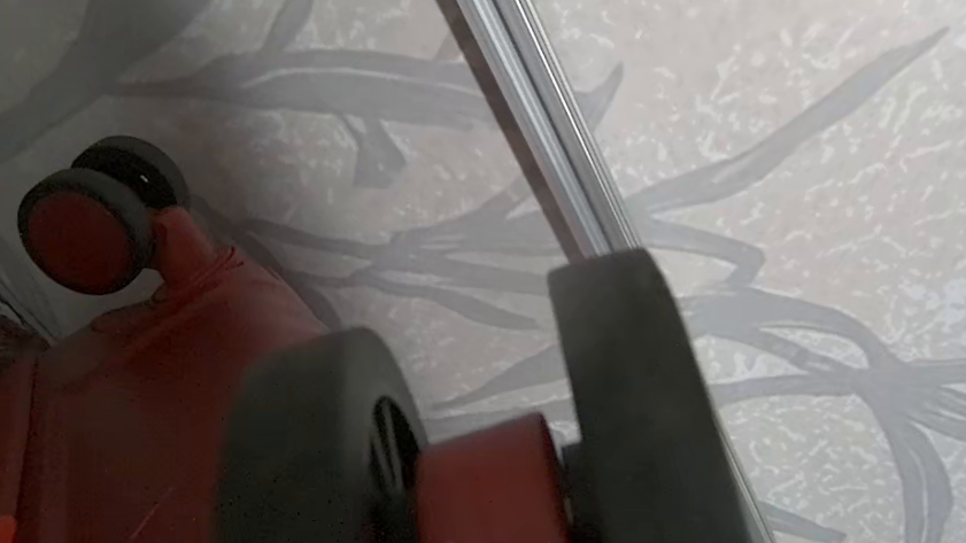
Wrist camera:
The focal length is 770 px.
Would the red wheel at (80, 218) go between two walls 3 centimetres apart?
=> no
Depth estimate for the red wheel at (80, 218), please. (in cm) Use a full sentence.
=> In this image, the depth of the red wheel at (80, 218) is roughly 35.6 centimetres.
